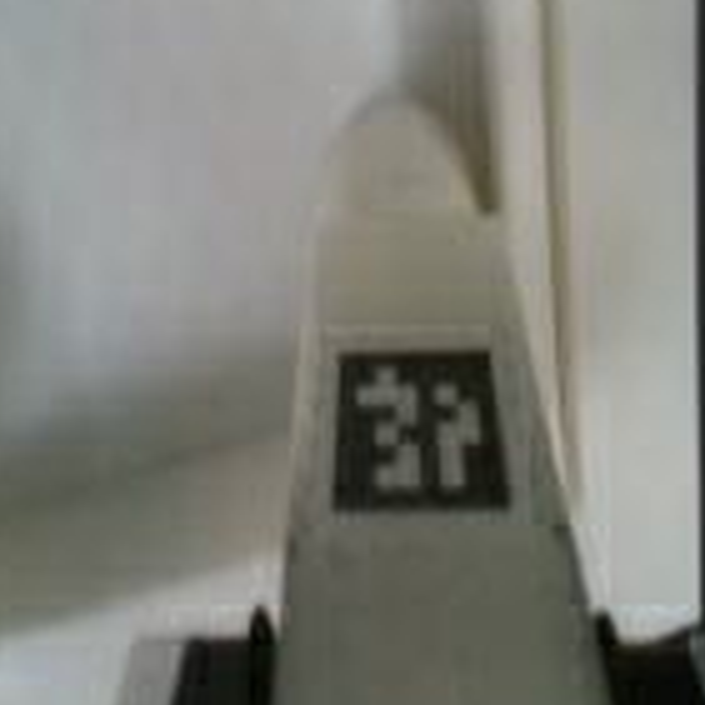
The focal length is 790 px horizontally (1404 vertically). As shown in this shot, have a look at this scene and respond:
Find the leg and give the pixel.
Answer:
(422, 402)

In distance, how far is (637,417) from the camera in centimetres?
13.9

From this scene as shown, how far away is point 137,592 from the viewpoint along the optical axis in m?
0.153

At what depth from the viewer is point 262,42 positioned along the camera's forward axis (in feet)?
0.491

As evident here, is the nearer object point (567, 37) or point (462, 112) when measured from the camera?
point (567, 37)

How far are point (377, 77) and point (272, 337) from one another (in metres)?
0.038

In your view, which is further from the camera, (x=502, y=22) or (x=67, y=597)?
(x=67, y=597)

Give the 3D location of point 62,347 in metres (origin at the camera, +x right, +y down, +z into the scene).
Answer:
(-0.060, -0.001, 0.167)

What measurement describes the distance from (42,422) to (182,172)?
0.045 metres

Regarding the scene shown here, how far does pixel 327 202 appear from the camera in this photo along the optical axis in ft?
0.495

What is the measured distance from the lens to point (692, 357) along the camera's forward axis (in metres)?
0.135

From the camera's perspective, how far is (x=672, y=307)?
0.133 metres

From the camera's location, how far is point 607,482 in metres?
0.143

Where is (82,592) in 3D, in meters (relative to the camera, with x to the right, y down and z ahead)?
(-0.052, 0.026, 0.157)

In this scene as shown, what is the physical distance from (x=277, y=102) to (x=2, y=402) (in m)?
0.070

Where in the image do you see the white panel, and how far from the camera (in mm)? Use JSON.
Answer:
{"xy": [112, 77], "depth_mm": 152}

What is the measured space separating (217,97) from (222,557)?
1.96 inches

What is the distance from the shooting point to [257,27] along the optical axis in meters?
0.149
